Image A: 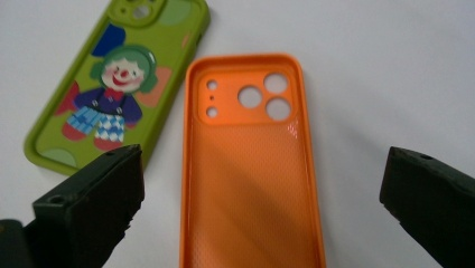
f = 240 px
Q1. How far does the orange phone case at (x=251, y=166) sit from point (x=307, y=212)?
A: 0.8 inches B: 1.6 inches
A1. B

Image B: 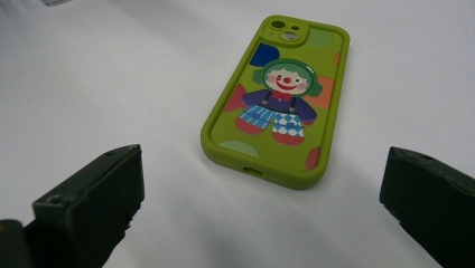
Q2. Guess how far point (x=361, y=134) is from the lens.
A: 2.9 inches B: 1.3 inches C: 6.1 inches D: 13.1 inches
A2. C

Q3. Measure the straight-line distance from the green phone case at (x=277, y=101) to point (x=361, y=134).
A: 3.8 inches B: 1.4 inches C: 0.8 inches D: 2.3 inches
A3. D

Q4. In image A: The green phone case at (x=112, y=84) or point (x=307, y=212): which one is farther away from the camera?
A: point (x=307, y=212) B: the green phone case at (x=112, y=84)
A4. B

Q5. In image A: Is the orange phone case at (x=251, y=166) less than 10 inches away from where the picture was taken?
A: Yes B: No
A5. A

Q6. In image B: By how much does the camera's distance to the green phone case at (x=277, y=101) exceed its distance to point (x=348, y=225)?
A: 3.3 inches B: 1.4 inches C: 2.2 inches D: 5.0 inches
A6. B

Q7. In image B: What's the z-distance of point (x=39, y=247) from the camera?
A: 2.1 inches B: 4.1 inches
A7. A

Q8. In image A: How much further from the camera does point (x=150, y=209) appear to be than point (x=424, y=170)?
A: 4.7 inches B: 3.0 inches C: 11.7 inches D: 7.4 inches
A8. B

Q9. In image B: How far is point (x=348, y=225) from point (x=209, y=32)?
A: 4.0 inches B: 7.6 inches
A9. B

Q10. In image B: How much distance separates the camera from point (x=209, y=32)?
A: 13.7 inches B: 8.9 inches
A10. B

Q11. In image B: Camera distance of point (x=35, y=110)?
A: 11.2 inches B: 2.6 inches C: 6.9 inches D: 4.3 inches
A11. C

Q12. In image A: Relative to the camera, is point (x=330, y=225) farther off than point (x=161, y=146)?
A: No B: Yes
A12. A

